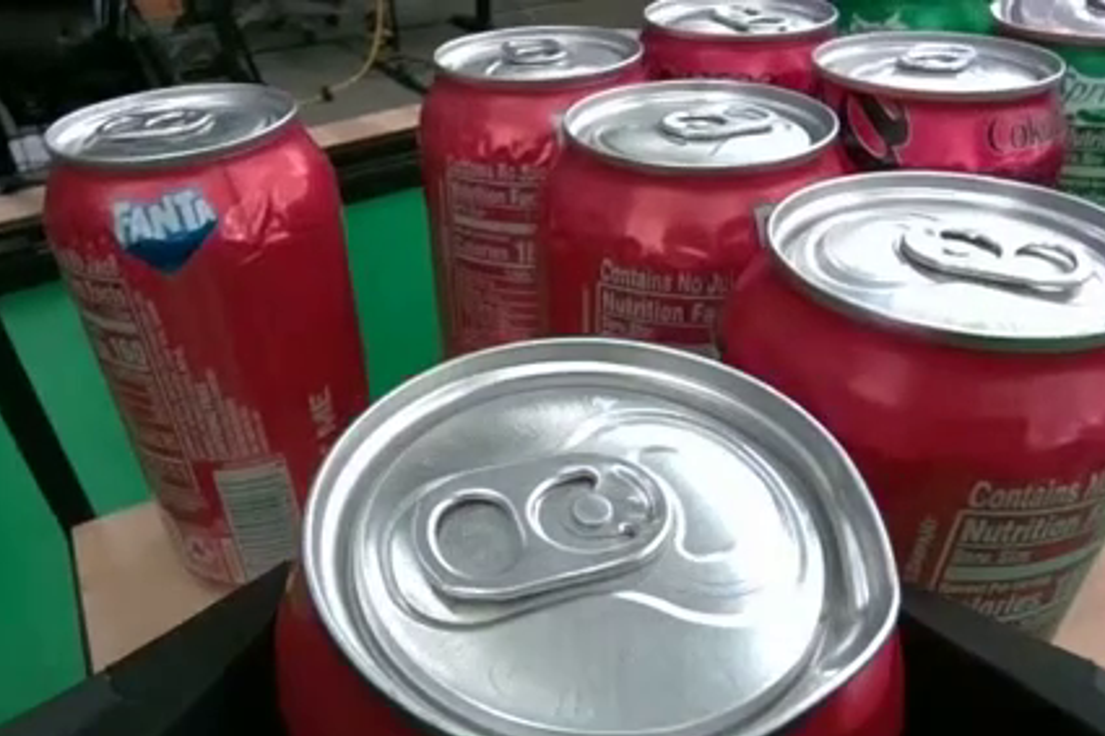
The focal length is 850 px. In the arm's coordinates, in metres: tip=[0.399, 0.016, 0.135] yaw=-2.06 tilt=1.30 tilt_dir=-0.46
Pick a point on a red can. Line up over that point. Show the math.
Red can: pixel (591, 612)
Where the gripper would land: (590, 605)
Gap right in the image ≈ -0.002 m
Gap up in the image ≈ -0.026 m
Image right, in the arm's axes = (cos(yaw), sin(yaw)) = (cos(-2.06), sin(-2.06)) = (-0.470, -0.883)
Image up, in the arm's axes = (-sin(yaw), cos(yaw)) = (0.883, -0.470)
Move = gap right × image right + gap up × image up = -0.002 × (-0.470, -0.883) + (-0.026) × (0.883, -0.470) = (-0.022, 0.014) m
Goal = tip + move = (0.399, 0.016) + (-0.022, 0.014) = (0.377, 0.030) m
Length of the move = √((-0.022)² + 0.014²) = 0.026 m
Lined up before the move (within 0.02 m)? 0.026 ≥ 0.02, so no
